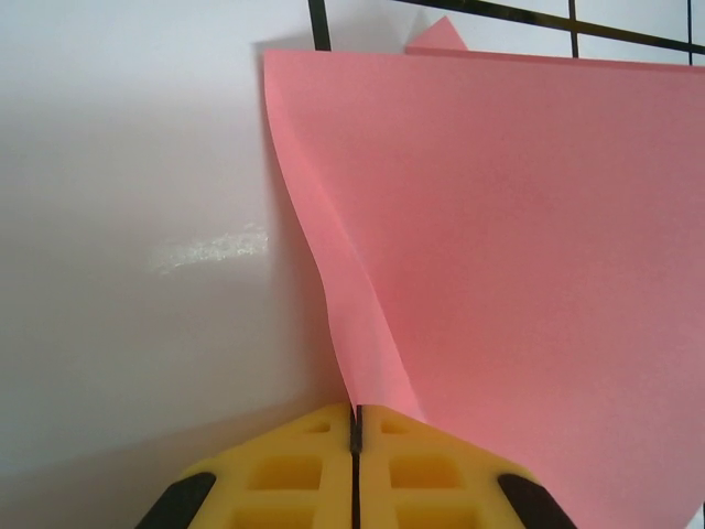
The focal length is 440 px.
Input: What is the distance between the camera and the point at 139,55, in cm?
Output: Its depth is about 7.2 centimeters.
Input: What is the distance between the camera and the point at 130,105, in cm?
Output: Its depth is about 7.2 centimeters.
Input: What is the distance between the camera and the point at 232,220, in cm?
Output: Its depth is about 8.2 centimeters.
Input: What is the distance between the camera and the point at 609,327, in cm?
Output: Its depth is about 13.9 centimeters.
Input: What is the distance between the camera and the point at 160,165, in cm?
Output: Its depth is about 7.5 centimeters.
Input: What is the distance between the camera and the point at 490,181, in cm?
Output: Its depth is about 11.4 centimeters.
